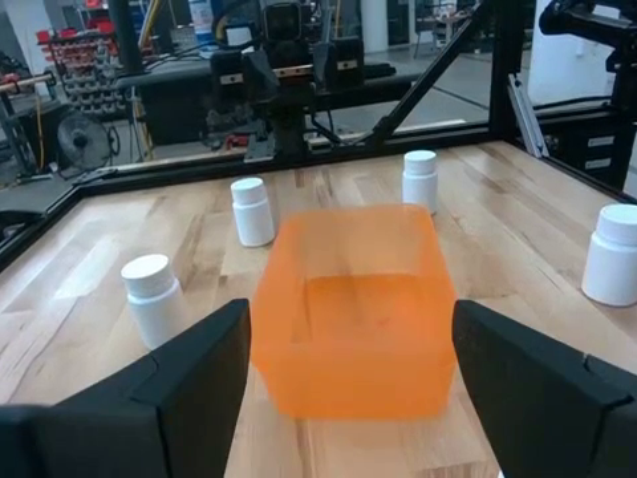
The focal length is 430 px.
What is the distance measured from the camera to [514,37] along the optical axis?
2.256ft

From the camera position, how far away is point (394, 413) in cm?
26.7

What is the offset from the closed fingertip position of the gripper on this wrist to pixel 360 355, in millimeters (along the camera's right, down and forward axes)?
(15, 45, 133)

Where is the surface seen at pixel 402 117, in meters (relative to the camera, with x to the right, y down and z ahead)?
(0.143, -0.207, 0.735)

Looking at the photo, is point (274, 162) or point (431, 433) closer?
point (431, 433)

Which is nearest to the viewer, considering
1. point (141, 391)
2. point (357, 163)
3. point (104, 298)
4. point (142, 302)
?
point (141, 391)

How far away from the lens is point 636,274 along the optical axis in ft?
1.049

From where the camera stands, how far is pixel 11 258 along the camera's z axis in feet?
1.721

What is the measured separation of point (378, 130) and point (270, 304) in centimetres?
50.7

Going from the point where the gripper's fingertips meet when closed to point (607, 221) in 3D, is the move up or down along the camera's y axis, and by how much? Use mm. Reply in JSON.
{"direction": "up", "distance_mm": 33}

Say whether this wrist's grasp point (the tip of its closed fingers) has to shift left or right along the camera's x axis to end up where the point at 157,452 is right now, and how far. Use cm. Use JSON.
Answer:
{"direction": "left", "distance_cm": 3.1}

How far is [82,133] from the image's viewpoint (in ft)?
10.124

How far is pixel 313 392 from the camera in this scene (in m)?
0.265

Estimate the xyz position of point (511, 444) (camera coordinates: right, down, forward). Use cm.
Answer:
(3.6, 3.9, 8.0)

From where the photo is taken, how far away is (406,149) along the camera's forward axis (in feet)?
2.398

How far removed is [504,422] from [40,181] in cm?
387.0

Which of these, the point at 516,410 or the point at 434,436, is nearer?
the point at 516,410

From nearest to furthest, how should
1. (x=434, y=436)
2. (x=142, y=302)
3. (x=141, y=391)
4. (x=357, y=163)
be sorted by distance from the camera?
(x=141, y=391), (x=434, y=436), (x=142, y=302), (x=357, y=163)

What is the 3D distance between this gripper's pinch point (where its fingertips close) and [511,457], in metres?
0.045

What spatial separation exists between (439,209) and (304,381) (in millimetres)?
326

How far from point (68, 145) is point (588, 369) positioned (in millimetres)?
3606

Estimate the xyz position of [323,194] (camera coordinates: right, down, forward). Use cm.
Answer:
(0.6, -6.2, 60.3)

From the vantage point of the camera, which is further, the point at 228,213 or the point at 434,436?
the point at 228,213

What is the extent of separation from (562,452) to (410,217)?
317mm

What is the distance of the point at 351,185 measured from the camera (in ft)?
2.041

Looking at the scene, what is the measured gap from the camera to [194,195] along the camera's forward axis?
64.5 centimetres

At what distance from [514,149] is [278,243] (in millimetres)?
497
